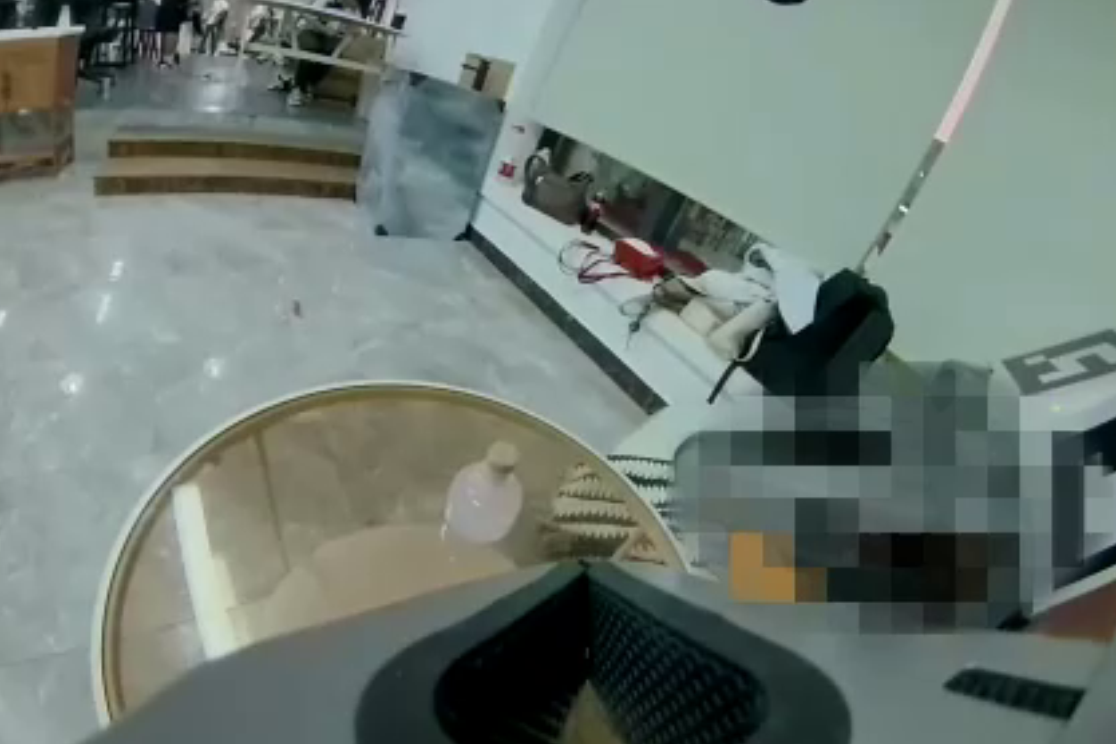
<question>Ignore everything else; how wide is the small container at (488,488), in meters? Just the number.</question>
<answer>0.076</answer>
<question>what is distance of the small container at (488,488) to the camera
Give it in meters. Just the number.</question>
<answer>0.379</answer>
